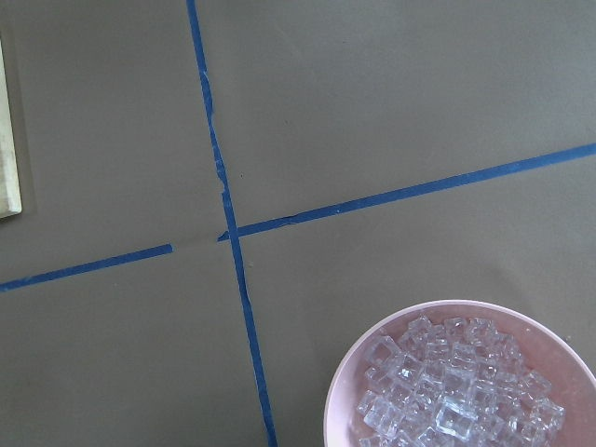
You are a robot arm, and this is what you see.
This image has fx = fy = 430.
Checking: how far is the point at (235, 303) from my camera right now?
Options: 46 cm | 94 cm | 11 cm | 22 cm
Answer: 46 cm
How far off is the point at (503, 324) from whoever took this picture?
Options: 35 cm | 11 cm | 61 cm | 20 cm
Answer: 35 cm
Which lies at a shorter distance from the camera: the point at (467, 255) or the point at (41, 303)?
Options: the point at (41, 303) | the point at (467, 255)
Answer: the point at (467, 255)
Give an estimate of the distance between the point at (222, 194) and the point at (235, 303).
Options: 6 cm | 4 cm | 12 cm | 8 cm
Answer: 12 cm
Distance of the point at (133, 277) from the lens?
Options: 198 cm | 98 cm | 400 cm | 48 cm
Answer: 48 cm
